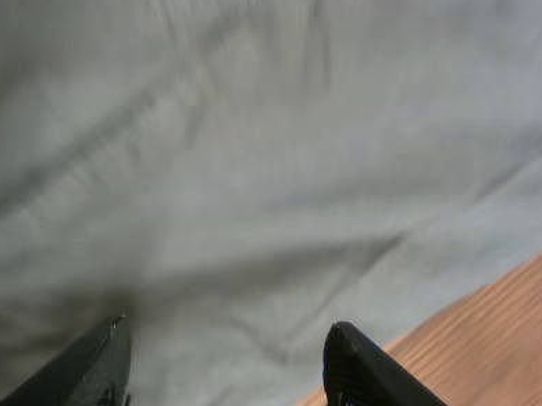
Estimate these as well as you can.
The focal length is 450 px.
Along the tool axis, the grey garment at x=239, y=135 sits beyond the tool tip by 0.144 m.
